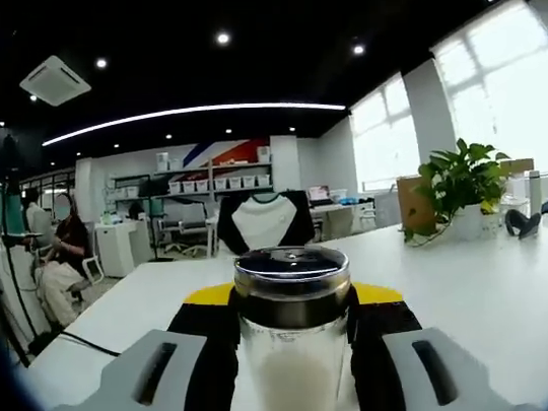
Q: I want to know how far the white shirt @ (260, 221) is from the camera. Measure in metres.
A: 1.035 metres
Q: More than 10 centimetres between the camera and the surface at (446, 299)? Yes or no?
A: Yes
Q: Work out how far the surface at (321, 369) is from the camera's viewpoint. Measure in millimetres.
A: 81 millimetres
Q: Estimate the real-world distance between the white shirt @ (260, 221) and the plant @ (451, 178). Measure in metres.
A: 0.849 metres
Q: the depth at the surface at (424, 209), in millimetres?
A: 731 millimetres
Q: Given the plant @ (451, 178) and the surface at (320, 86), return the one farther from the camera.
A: The surface at (320, 86)
